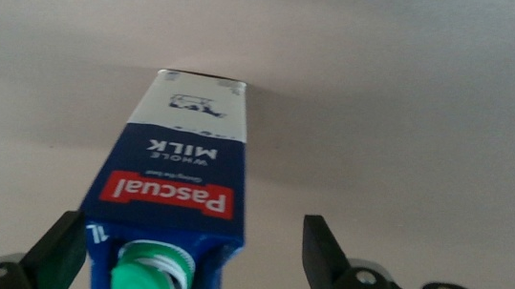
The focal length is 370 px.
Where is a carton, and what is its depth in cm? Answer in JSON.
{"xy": [167, 191], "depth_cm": 16.9}
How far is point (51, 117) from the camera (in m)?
0.345
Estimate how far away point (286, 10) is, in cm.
29.8
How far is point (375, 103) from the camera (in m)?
0.325
